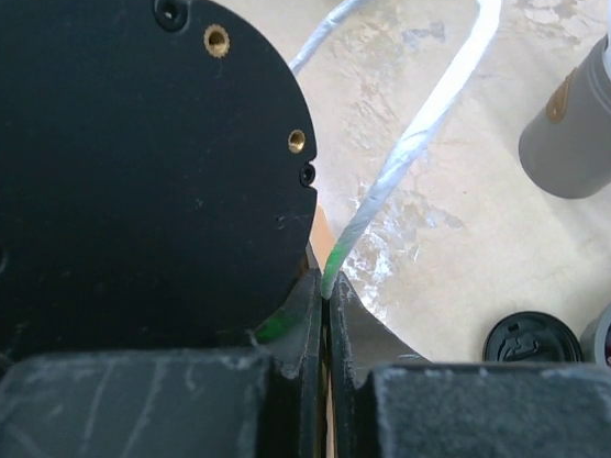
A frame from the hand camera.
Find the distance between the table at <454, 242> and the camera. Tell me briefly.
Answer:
0.442 m or so.
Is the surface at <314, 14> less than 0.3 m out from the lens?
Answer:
No
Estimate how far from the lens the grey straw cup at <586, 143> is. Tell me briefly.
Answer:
About 0.367 m from the camera.
